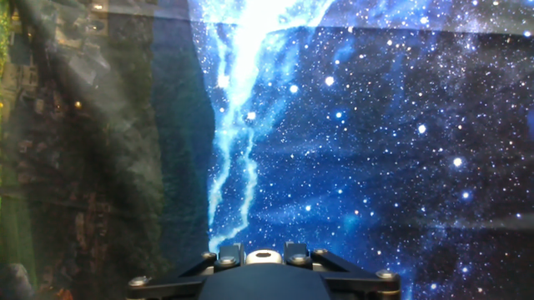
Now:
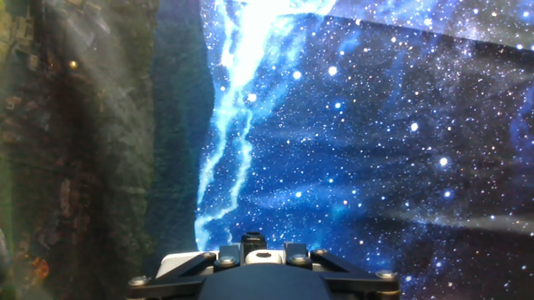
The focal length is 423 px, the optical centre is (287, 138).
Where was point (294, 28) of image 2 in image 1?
[286, 43]
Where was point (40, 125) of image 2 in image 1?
[51, 164]
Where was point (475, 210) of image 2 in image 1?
[498, 209]
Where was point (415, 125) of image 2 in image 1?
[422, 127]
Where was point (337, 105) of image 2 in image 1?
[338, 115]
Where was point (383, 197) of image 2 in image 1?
[396, 204]
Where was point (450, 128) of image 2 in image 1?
[461, 127]
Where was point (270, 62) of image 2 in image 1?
[266, 79]
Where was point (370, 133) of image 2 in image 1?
[375, 140]
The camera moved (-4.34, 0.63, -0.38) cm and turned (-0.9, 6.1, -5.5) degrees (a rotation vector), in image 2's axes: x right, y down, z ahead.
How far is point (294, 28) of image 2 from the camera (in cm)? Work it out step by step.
Match in image 1: (286, 43)
Lens distortion: small
Corrected for the turn = (286, 43) rotated by (0.9, -6.1, 5.5) degrees = (250, 34)
Shift in x = 250 - 294 = -44 px
Pixels from centre = 250 - 287 = -37 px
Depth = (focal length * move right - pixels from centre * move ahead) / shift = (423 * (-4.34) - (-37) * (-0.38)) / (-44) = (-1835.82 - 14.06) / (-44) = -1849.88 / (-44) = 42.0 cm
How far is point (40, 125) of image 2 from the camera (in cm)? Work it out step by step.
Match in image 1: (51, 164)
Lens distortion: too large to triangulate
Estimated depth ≈ 37.5 cm
